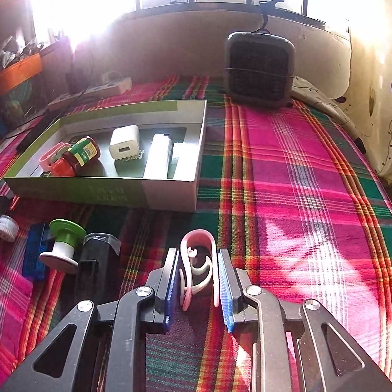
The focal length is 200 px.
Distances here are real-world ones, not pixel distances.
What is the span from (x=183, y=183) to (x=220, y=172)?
6.6cm

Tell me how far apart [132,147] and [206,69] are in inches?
14.68

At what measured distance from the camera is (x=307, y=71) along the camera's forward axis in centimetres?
36.8

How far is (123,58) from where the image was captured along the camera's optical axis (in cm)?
41.6

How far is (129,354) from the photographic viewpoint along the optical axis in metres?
0.042

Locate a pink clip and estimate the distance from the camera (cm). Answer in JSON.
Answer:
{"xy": [197, 242], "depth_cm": 12.5}

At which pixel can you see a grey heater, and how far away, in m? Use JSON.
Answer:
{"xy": [260, 68], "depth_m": 0.251}

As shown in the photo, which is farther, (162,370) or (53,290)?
(53,290)

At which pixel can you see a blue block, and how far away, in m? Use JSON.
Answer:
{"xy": [34, 255], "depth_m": 0.114}

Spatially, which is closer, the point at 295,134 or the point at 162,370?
the point at 162,370

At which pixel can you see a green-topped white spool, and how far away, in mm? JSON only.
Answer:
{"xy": [63, 245], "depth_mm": 111}

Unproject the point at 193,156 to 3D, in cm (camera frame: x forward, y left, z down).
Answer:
(20.2, 0.2, -4.1)

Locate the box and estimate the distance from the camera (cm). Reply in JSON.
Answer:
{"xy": [102, 192], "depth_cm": 14.8}

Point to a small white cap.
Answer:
(6, 228)

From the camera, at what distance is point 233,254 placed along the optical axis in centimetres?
13.0

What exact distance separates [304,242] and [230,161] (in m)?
0.108

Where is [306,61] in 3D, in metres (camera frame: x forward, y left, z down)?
(0.350, -0.280, -0.346)

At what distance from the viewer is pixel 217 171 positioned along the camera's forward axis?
18.8cm

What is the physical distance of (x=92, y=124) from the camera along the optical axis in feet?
0.840

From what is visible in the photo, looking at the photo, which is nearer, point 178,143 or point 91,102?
point 178,143

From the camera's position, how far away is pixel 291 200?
0.161m

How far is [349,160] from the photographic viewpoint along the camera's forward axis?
0.205 m

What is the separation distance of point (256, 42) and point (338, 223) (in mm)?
279
